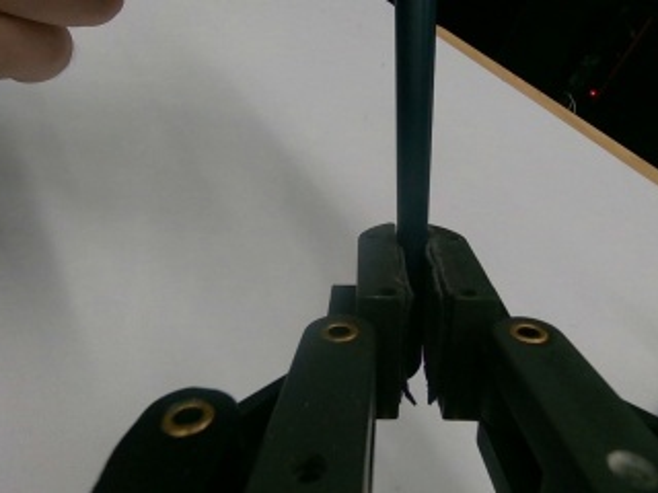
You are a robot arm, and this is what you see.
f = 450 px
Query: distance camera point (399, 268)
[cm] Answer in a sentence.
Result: The estimated depth of point (399, 268) from the camera is 8.8 cm.
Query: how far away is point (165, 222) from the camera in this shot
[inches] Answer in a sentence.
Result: Along the camera's viewing axis, point (165, 222) is 8.0 in out.
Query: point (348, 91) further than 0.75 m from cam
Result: No
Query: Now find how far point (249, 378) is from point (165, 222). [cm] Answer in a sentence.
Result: The segment joining point (165, 222) and point (249, 378) has a length of 8.4 cm.
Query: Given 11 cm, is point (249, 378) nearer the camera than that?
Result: No
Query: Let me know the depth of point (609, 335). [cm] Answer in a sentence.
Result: The camera is separated from point (609, 335) by 20.9 cm.
